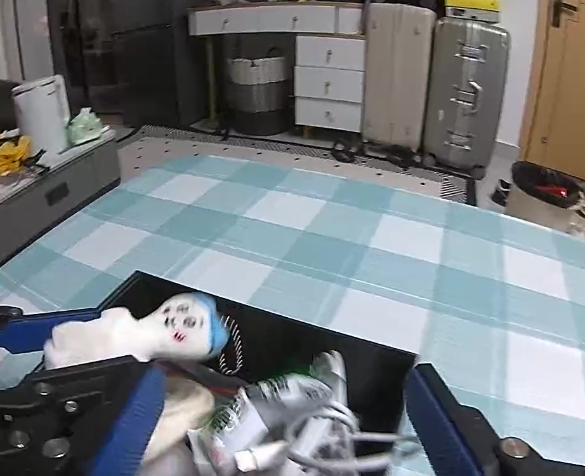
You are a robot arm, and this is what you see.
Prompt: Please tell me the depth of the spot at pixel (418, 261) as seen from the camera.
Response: Maybe 14.7 inches.

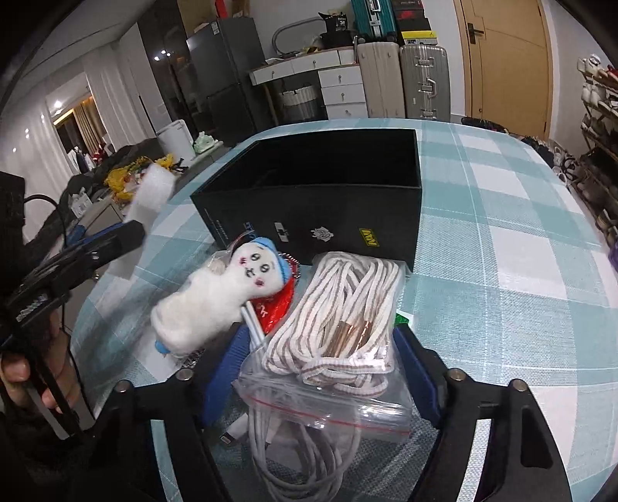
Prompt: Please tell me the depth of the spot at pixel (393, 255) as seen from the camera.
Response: Maybe 6.2 inches.

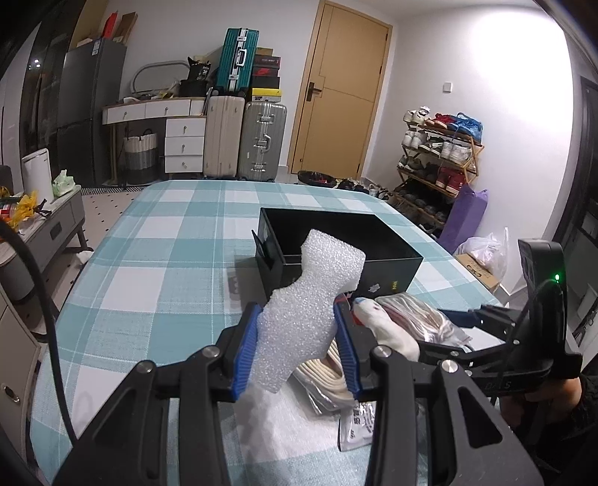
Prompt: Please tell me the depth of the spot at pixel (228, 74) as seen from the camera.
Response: Maybe 53.8 inches.

